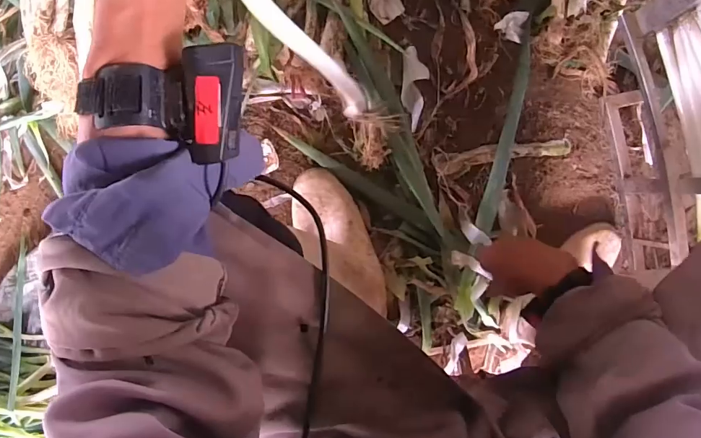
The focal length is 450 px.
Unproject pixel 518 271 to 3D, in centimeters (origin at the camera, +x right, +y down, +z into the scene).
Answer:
(19.5, 6.2, 48.8)

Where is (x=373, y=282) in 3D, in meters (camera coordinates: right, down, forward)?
(0.033, 0.089, 0.624)

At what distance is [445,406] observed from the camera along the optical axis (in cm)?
33.4

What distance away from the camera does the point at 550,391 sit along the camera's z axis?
0.40 meters

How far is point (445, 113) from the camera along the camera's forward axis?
756 mm

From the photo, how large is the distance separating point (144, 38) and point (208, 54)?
0.132 feet

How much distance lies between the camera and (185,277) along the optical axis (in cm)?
25.3

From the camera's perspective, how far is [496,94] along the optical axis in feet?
2.50

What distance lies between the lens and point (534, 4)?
74.2cm

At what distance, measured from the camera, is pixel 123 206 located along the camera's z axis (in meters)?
0.20

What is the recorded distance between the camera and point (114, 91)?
210 millimetres

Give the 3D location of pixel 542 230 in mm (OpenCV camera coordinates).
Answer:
(358, 25, 771)

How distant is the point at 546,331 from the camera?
0.42 meters

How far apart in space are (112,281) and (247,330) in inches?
4.51
